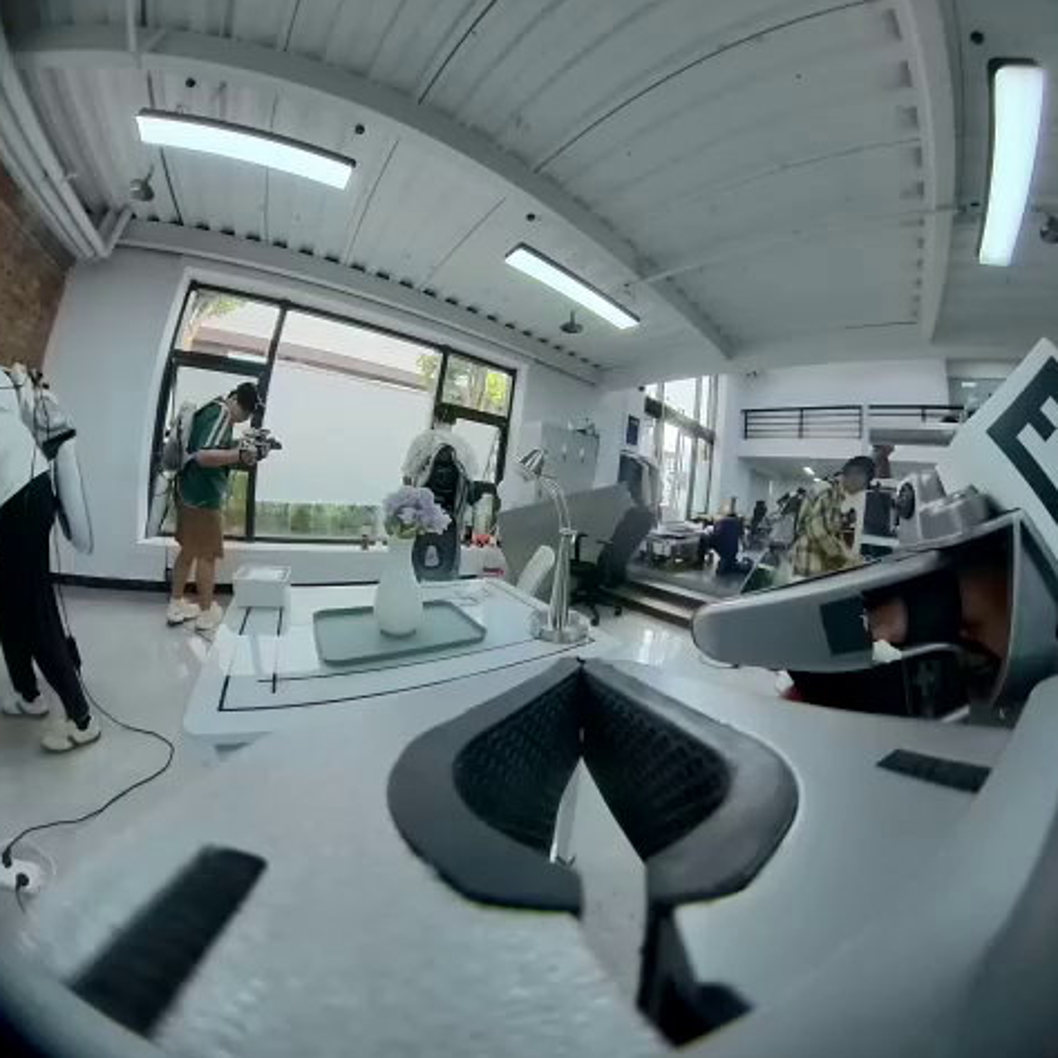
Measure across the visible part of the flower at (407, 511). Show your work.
Physical size ~ 11.0 cm
Edge pixels: (385, 516), (440, 505)
Apparent size = sqrt((440 - 385)**2 + (516 - 505)**2) = 56 px
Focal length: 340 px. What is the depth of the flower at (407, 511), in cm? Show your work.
Distance from the camera = focal length * physical size / apparent size = 340 * 11.0 / 56 = 66.8 cm
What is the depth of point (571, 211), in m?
1.625
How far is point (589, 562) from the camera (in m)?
3.311
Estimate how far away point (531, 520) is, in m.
3.372
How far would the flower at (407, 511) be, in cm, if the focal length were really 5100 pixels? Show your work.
Distance from the camera = focal length * physical size / apparent size = 5100 * 11.0 / 56 = 1001.8 cm
